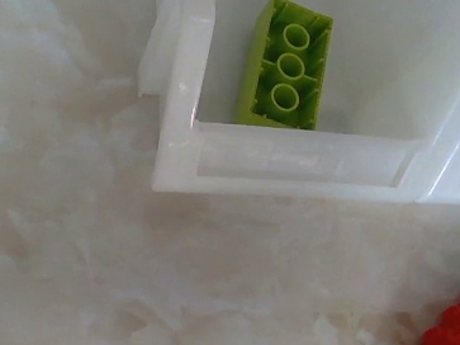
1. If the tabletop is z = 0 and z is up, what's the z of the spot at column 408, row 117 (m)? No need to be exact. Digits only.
0.04
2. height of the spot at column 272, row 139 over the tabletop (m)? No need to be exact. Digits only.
0.05
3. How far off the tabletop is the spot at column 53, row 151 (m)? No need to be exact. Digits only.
0.00
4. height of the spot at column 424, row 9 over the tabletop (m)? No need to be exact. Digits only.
0.06
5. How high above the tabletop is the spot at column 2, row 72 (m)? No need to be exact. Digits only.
0.00
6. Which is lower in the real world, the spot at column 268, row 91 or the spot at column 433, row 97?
spot at column 268, row 91
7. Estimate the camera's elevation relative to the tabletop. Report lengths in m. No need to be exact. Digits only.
0.21
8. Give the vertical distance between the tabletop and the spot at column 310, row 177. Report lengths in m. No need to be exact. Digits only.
0.04
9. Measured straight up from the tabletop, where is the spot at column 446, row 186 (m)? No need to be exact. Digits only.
0.04
